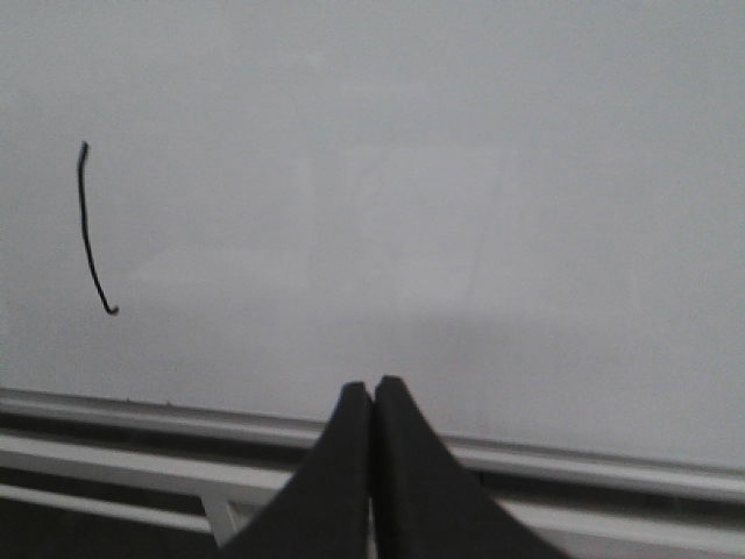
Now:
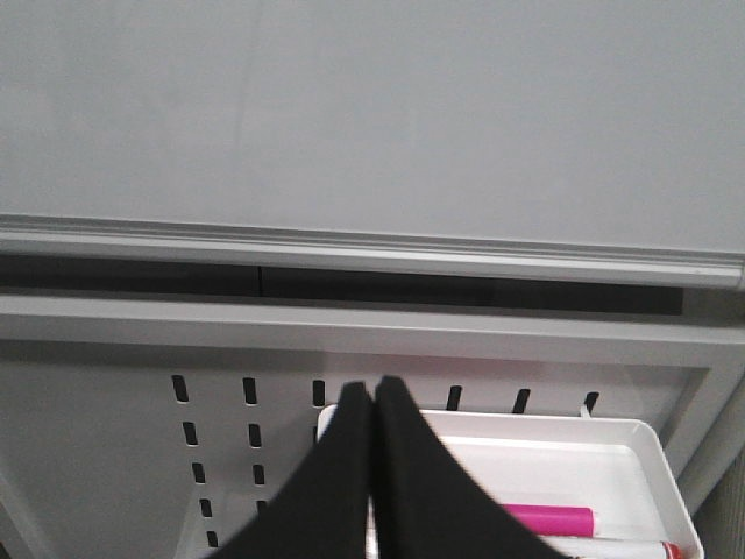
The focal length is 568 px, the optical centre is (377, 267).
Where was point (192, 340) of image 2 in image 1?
hidden
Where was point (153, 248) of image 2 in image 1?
hidden
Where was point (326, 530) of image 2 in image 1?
on the gripper
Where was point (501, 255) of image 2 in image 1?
out of view
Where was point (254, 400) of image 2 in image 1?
out of view
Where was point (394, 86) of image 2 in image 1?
[652, 337]
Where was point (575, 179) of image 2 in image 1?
out of view
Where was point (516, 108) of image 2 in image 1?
out of view
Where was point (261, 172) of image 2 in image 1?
[524, 403]
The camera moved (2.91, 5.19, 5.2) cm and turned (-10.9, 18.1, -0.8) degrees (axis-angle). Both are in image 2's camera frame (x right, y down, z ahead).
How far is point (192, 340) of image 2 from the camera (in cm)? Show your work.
Match in image 1: hidden, so can't triangulate
Depth by eye ≈ 29.9 cm
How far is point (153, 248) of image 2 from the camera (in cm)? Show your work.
Match in image 1: hidden, so can't triangulate
Depth by eye ≈ 26.1 cm
